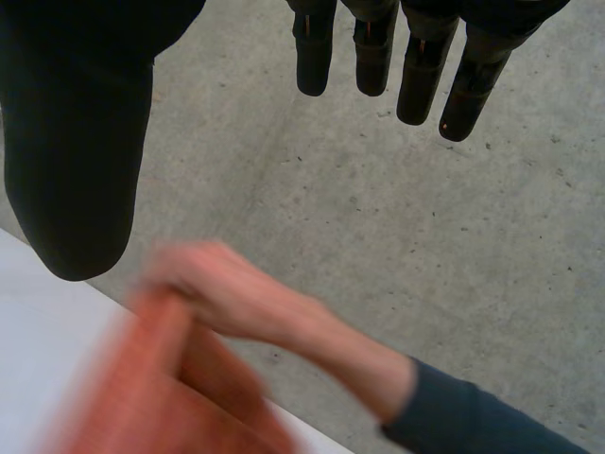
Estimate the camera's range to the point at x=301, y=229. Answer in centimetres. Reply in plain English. In this image, the depth of the point at x=301, y=229 is roughly 70.1 centimetres.
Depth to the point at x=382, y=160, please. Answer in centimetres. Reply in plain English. The point at x=382, y=160 lies at roughly 68.1 centimetres from the camera.
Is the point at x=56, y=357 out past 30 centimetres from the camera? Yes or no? Yes.
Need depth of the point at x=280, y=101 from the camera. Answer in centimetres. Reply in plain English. The point at x=280, y=101 lies at roughly 71.9 centimetres from the camera.
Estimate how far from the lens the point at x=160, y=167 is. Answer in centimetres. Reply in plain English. The point at x=160, y=167 lies at roughly 75.5 centimetres from the camera.
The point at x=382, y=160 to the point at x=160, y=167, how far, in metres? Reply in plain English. As the crow flies, the point at x=382, y=160 to the point at x=160, y=167 is 0.441 metres.
